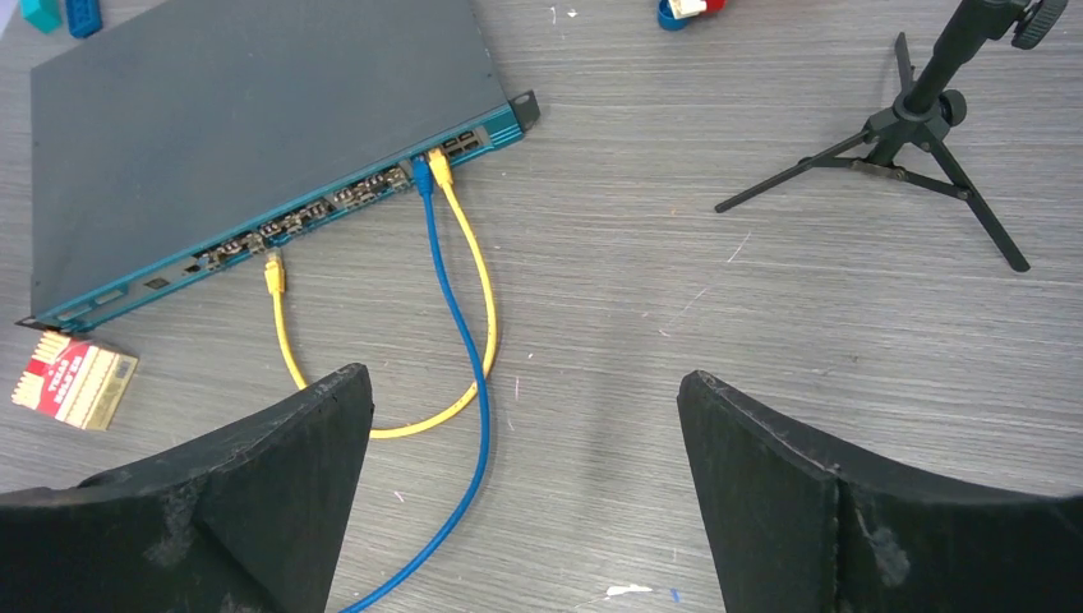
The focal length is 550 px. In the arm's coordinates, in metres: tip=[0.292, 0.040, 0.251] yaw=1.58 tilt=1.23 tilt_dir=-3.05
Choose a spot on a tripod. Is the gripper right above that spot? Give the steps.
Tripod: pixel (920, 128)
Where the gripper would land: (605, 458)
Error right in the image ~ 0.199 m
Error up in the image ~ 0.176 m
Image right, in the arm's axes = (cos(yaw), sin(yaw)) = (cos(1.58), sin(1.58)) = (-0.009, 1.000)
Image up, in the arm's axes = (-sin(yaw), cos(yaw)) = (-1.000, -0.009)
Move = error right * image right + error up * image up = 0.199 * (-0.009, 1.000) + 0.176 * (-1.000, -0.009) = (-0.178, 0.197) m
Target = tip + move = (0.292, 0.040) + (-0.178, 0.197) = (0.114, 0.237) m
Length of the move = sqrt((-0.178)**2 + 0.197**2) = 0.266 m
Lined up (within 0.02 m)? 0.266 >= 0.02, so no
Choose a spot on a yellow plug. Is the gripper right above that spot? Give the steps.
Yellow plug: pixel (439, 164)
Where the gripper would land: (605, 458)
Error right in the image ~ -0.113 m
Error up in the image ~ 0.218 m
Image right, in the arm's axes = (cos(yaw), sin(yaw)) = (cos(1.58), sin(1.58)) = (-0.009, 1.000)
Image up, in the arm's axes = (-sin(yaw), cos(yaw)) = (-1.000, -0.009)
Move = error right * image right + error up * image up = -0.113 * (-0.009, 1.000) + 0.218 * (-1.000, -0.009) = (-0.217, -0.115) m
Target = tip + move = (0.292, 0.040) + (-0.217, -0.115) = (0.075, -0.075) m
Length of the move = sqrt((-0.217)**2 + (-0.115)**2) = 0.246 m
Lined up (within 0.02 m)? 0.246 >= 0.02, so no
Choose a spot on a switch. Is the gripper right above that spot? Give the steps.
Switch: pixel (243, 115)
Where the gripper would land: (605, 458)
Error right in the image ~ -0.292 m
Error up in the image ~ 0.287 m
Image right, in the arm's axes = (cos(yaw), sin(yaw)) = (cos(1.58), sin(1.58)) = (-0.009, 1.000)
Image up, in the arm's axes = (-sin(yaw), cos(yaw)) = (-1.000, -0.009)
Move = error right * image right + error up * image up = -0.292 * (-0.009, 1.000) + 0.287 * (-1.000, -0.009) = (-0.284, -0.295) m
Target = tip + move = (0.292, 0.040) + (-0.284, -0.295) = (0.008, -0.255) m
Length of the move = sqrt((-0.284)**2 + (-0.295)**2) = 0.409 m
Lined up (within 0.02 m)? 0.409 >= 0.02, so no
